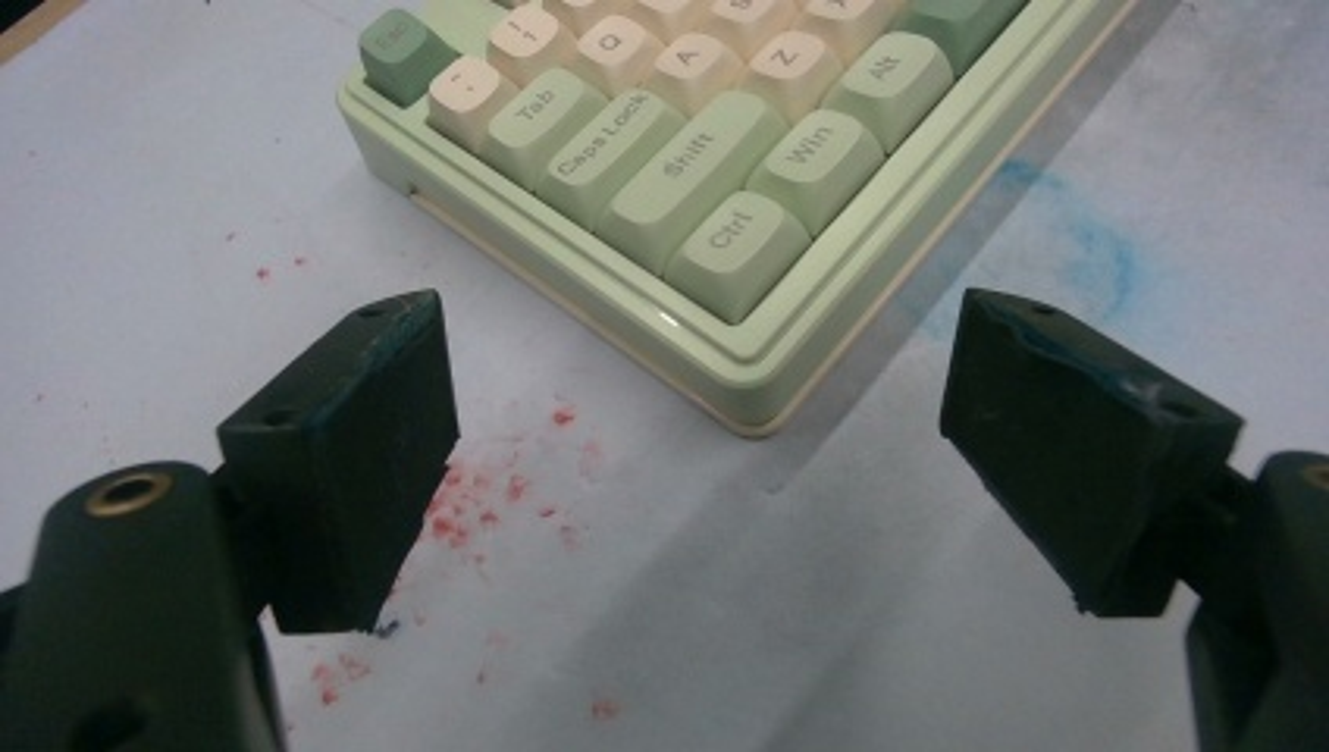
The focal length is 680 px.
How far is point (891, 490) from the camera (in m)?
0.123
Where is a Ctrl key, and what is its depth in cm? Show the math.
Position in the image: (750, 242)
Opposite edges: (697, 300), (778, 208)
Size in the image = √((778 − 697)² + (300 − 208)²) = 123 px
True size ≈ 2.2 cm
Distance = focal length × true size ÷ size in the image = 680 × 2.2 ÷ 123 = 12.2 cm
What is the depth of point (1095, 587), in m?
0.078
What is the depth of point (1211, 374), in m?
0.119
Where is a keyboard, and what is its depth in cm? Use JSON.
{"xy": [713, 161], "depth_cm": 12.9}
